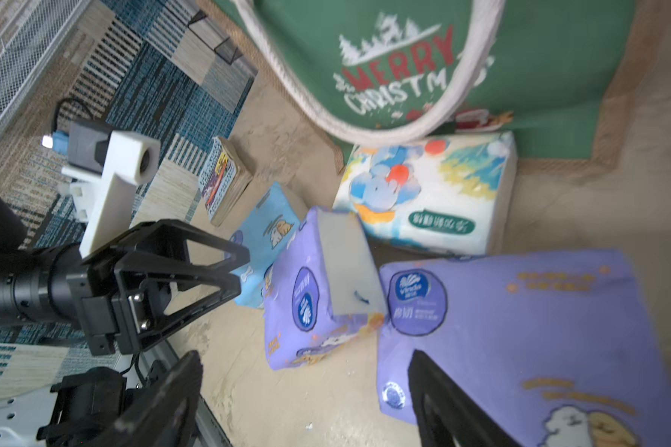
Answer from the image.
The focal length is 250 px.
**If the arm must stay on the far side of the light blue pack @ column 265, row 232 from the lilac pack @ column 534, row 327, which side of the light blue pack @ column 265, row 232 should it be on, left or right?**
Left.

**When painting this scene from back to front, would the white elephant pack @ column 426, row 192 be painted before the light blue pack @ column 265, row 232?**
No.

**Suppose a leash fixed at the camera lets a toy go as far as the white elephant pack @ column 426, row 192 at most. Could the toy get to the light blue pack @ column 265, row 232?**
No.

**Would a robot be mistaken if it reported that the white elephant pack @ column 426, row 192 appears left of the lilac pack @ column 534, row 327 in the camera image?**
No.

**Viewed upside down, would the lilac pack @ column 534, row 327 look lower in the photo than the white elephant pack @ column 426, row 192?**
No.

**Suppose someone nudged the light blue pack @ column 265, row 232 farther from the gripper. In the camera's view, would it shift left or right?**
Left.

